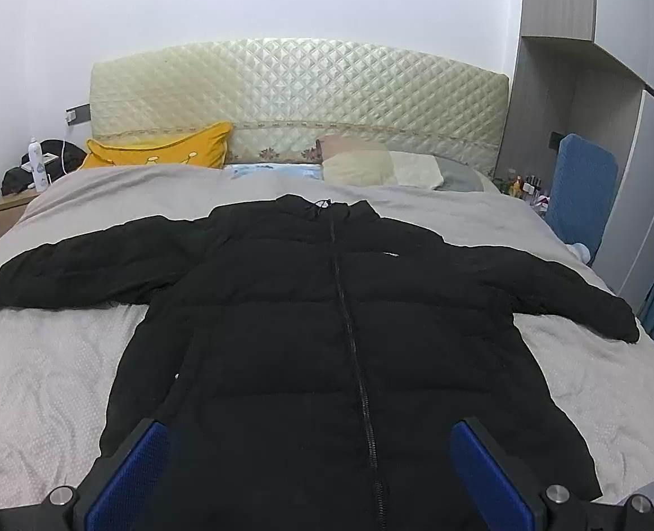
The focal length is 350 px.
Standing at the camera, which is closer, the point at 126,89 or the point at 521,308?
the point at 521,308

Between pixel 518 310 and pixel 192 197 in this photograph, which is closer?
pixel 518 310

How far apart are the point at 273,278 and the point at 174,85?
1.111m

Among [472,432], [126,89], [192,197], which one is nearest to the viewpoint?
[472,432]

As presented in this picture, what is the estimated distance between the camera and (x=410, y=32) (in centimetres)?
117.8

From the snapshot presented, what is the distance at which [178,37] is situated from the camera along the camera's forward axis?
1.105 meters

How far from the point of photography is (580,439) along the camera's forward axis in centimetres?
29.1

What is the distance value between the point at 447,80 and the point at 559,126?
0.648m

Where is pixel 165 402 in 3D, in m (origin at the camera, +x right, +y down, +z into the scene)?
(-0.174, 0.143, 0.321)

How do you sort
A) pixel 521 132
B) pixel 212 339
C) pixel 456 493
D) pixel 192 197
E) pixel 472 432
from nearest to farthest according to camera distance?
pixel 472 432, pixel 456 493, pixel 212 339, pixel 192 197, pixel 521 132

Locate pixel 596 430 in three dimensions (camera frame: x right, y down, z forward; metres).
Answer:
(0.407, 0.221, 0.352)

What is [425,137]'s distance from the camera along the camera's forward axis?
1.330 m

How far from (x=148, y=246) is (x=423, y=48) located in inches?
52.05

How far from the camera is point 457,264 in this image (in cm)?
62.9

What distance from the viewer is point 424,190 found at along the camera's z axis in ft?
3.407

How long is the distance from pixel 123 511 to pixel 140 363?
1.142 ft

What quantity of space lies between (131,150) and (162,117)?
0.193m

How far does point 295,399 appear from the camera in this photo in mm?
330

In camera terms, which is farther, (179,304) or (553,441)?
(179,304)

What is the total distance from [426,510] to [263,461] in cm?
15.0

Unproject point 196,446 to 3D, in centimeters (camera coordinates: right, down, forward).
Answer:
(-12.0, 16.4, 27.0)

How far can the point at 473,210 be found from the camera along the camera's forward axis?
94.0 cm

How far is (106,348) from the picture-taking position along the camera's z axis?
424 mm
